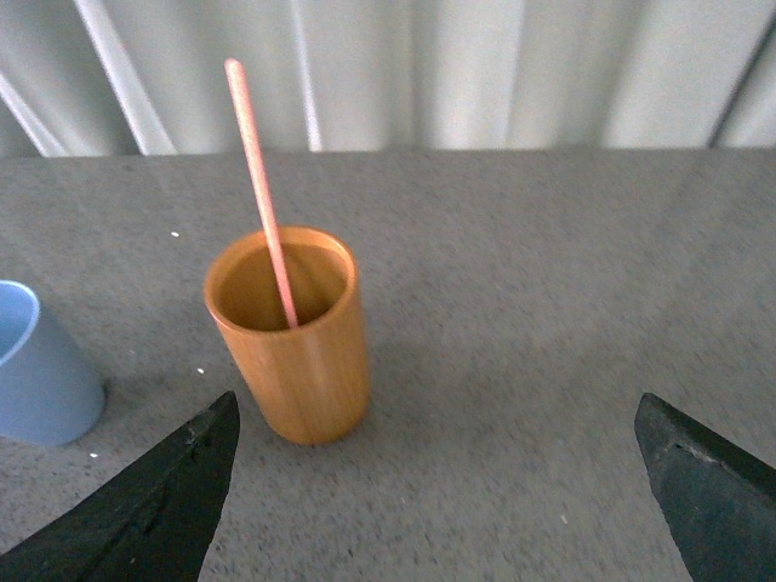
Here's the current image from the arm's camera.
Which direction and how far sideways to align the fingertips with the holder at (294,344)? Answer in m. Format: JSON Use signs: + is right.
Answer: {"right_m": -0.055}
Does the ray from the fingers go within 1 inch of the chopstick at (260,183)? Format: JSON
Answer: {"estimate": false}
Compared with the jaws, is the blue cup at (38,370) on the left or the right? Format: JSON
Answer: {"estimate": "left"}
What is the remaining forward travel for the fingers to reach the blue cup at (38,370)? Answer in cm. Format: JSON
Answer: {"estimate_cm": 14.2}
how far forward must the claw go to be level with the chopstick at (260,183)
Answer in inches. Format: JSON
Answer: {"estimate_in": 7.2}
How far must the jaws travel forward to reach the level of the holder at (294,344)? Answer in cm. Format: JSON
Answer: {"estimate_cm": 11.7}
